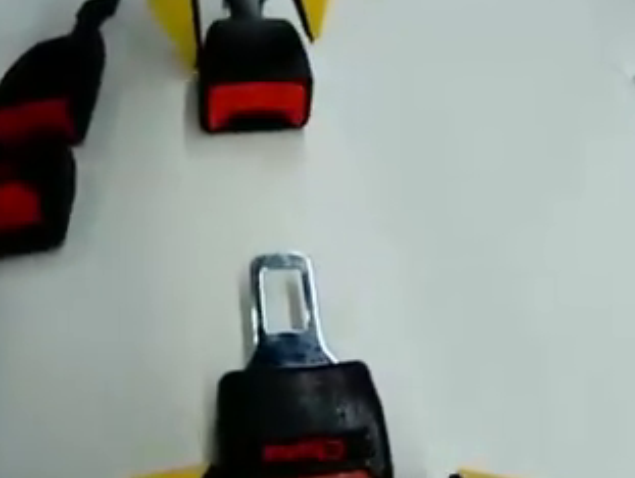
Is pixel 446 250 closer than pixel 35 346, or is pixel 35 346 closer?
pixel 35 346

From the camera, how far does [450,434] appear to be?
0.473 ft

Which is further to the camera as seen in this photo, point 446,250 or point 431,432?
point 446,250

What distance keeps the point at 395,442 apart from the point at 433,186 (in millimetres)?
119

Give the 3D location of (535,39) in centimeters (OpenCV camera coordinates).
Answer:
(19.5, -18.5, 32.6)

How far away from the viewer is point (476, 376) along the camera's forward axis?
15.8 cm

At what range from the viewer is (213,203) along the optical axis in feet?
0.580

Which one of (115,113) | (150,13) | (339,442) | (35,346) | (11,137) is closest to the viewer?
(339,442)

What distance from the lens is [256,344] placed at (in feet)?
0.476

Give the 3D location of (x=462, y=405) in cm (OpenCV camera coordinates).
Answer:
(5.6, 6.3, 15.1)

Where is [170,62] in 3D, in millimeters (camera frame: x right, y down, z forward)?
(-81, -101, 220)

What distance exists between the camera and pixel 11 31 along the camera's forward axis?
0.227 meters

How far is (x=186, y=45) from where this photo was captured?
18.7 cm

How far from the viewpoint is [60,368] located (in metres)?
0.131

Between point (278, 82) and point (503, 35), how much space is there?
0.239 m

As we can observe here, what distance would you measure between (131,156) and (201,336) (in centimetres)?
9.2

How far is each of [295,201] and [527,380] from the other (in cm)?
12.6

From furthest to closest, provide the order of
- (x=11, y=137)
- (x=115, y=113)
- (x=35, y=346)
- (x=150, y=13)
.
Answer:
(x=150, y=13), (x=115, y=113), (x=11, y=137), (x=35, y=346)

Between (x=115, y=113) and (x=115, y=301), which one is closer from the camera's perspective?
(x=115, y=301)

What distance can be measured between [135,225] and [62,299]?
42 mm

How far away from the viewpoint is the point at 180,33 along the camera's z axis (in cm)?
18.1

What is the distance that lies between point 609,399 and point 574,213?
0.106m

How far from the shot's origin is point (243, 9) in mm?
244
